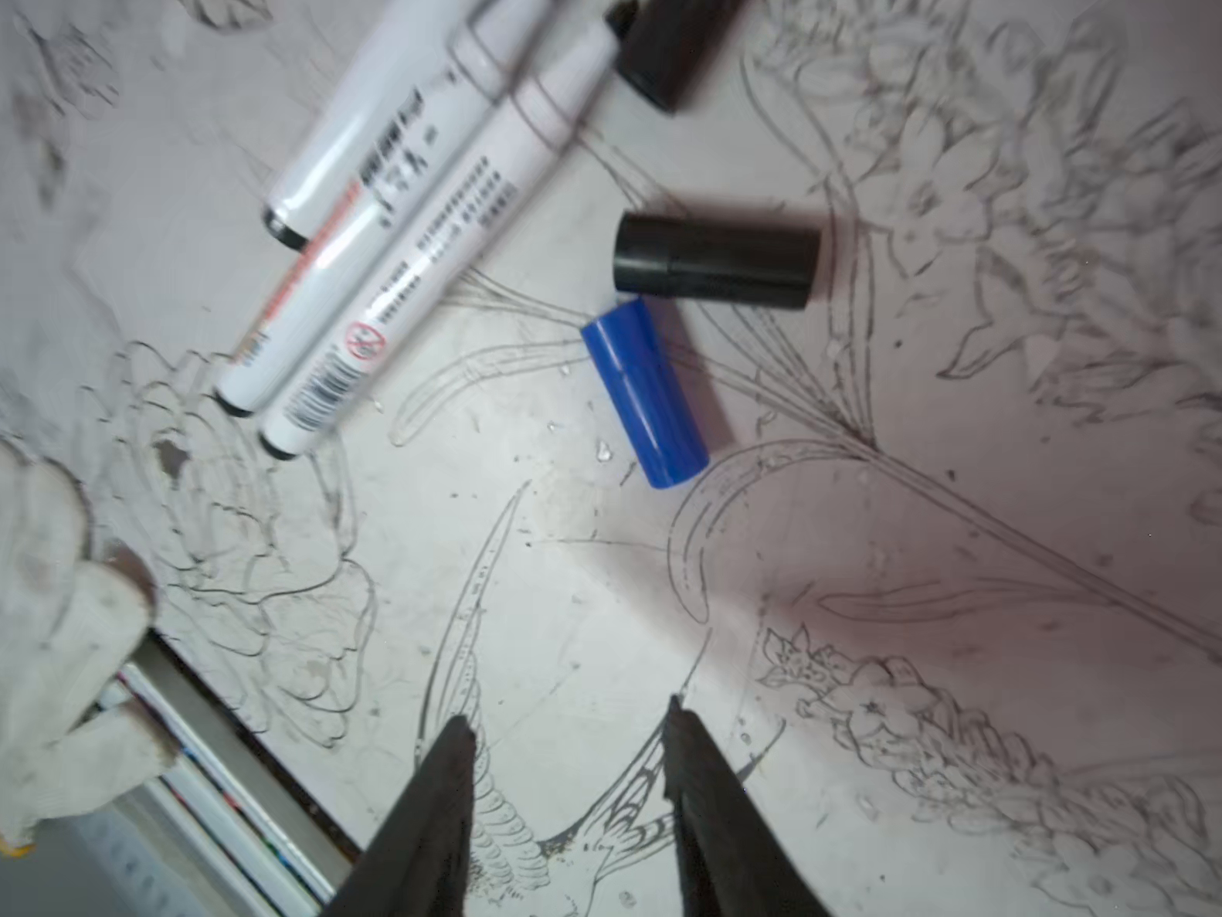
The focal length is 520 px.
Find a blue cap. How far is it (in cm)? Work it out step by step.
Pixel: (640, 381)
Opposite edges: (610, 312), (685, 480)
Size in pixels = sqrt((685 - 610)^2 + (480 - 312)^2) = 184 px
Real size: about 3.4 cm
Distance = focal length * real size / size in pixels = 520 * 3.4 / 184 = 9.6 cm
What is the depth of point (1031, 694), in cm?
10.0
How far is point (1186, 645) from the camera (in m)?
0.090
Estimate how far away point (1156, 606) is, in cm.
9.0
